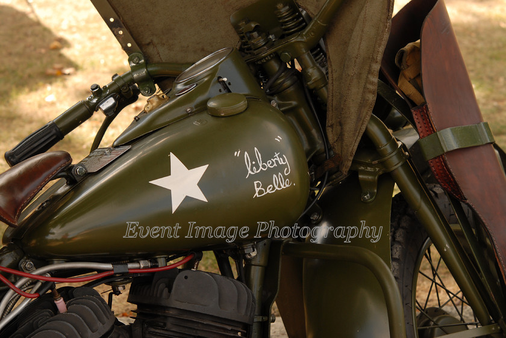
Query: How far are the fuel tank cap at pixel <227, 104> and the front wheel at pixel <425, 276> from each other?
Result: 2.2 ft.
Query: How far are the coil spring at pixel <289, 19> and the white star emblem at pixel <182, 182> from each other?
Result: 1.3 ft.
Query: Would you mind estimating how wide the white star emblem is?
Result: 0.3 ft.
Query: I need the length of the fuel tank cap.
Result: 0.2 ft.
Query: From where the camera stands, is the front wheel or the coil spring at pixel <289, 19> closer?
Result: The coil spring.
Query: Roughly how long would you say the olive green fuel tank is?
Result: 1.7 ft.
